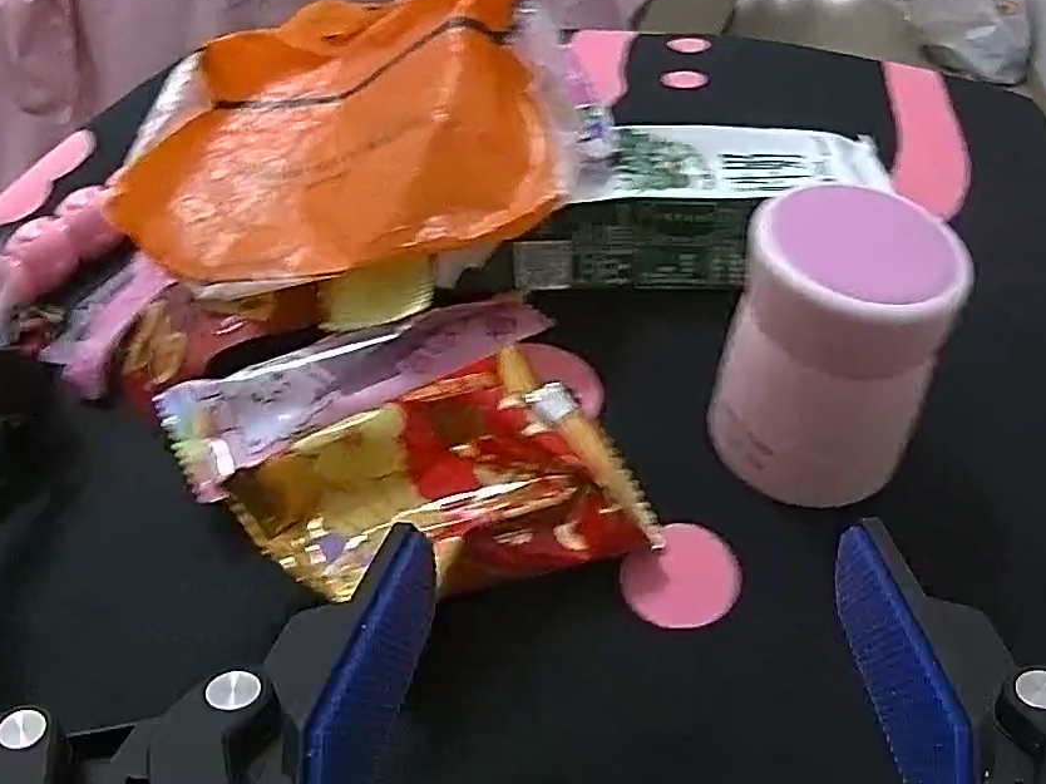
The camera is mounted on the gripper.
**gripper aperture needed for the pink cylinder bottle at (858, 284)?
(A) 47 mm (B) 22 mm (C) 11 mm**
A

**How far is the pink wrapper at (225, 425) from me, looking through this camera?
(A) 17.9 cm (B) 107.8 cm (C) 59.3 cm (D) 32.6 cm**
A

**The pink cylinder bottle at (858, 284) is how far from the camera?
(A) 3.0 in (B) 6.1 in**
B

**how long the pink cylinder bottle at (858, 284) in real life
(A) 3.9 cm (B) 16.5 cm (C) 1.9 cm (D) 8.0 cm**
D

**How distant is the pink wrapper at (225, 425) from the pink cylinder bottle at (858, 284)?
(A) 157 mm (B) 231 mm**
A

